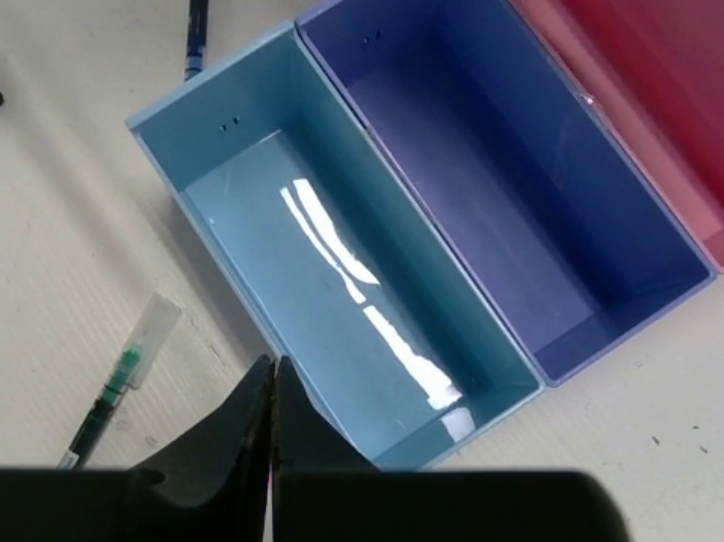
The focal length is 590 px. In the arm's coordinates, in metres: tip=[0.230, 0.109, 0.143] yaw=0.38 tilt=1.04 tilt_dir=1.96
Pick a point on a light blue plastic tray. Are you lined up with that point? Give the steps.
Light blue plastic tray: at (352, 287)
Where the gripper would land if lowered straight down: (291, 382)
Error right in the image ~ 0.029 m
Error up in the image ~ 0.045 m
Image right, in the arm's axes = (cos(yaw), sin(yaw)) = (cos(0.38), sin(0.38)) = (0.929, 0.371)
Image up, in the arm's axes = (-sin(yaw), cos(yaw)) = (-0.371, 0.929)
Move = error right * image right + error up * image up = 0.029 * (0.929, 0.371) + 0.045 * (-0.371, 0.929) = (0.010, 0.053) m
Target = tip + move = (0.230, 0.109) + (0.010, 0.053) = (0.240, 0.162) m
Length of the move = sqrt(0.010**2 + 0.053**2) = 0.054 m
Lined up (within 0.02 m)? 0.054 >= 0.02, so no
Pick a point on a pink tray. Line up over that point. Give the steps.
Pink tray: at (655, 35)
Where the gripper would land if lowered straight down: (291, 382)
Error right in the image ~ 0.164 m
Error up in the image ~ 0.154 m
Image right, in the arm's axes = (cos(yaw), sin(yaw)) = (cos(0.38), sin(0.38)) = (0.929, 0.371)
Image up, in the arm's axes = (-sin(yaw), cos(yaw)) = (-0.371, 0.929)
Move = error right * image right + error up * image up = 0.164 * (0.929, 0.371) + 0.154 * (-0.371, 0.929) = (0.095, 0.204) m
Target = tip + move = (0.230, 0.109) + (0.095, 0.204) = (0.325, 0.313) m
Length of the move = sqrt(0.095**2 + 0.204**2) = 0.225 m
Lined up before the move (within 0.02 m)? 0.225 >= 0.02, so no
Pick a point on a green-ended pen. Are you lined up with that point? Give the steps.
Green-ended pen: at (148, 337)
Where the gripper would land if lowered straight down: (291, 382)
Error right in the image ~ -0.068 m
Error up in the image ~ 0.021 m
Image right, in the arm's axes = (cos(yaw), sin(yaw)) = (cos(0.38), sin(0.38)) = (0.929, 0.371)
Image up, in the arm's axes = (-sin(yaw), cos(yaw)) = (-0.371, 0.929)
Move = error right * image right + error up * image up = -0.068 * (0.929, 0.371) + 0.021 * (-0.371, 0.929) = (-0.071, -0.006) m
Target = tip + move = (0.230, 0.109) + (-0.071, -0.006) = (0.159, 0.103) m
Length of the move = sqrt((-0.071)**2 + (-0.006)**2) = 0.071 m
Lined up (within 0.02 m)? 0.071 >= 0.02, so no
